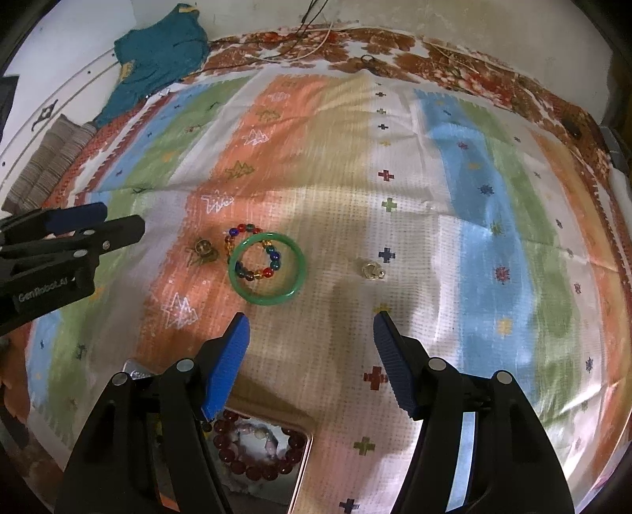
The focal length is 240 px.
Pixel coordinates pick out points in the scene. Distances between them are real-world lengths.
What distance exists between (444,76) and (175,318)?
2.620 ft

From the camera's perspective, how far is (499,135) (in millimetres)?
345

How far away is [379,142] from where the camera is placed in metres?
0.31

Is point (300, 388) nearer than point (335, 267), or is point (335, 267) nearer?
point (300, 388)

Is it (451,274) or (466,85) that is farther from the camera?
(466,85)

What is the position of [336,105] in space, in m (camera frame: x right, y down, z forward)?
(0.037, -0.270, 0.366)

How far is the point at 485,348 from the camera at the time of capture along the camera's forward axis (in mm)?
182

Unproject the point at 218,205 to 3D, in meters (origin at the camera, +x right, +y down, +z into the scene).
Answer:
(-0.112, -0.061, 0.260)

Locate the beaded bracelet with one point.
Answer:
(253, 253)

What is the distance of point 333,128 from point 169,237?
274 mm

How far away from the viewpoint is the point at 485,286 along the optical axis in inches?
8.24

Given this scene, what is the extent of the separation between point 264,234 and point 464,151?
0.33 m

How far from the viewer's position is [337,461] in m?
0.14

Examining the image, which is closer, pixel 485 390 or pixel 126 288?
pixel 485 390

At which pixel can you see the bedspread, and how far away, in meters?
(435, 166), 0.287 meters

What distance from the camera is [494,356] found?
0.580 ft

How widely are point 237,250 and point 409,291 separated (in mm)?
170

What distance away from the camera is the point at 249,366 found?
19.0 cm

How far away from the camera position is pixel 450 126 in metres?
0.34
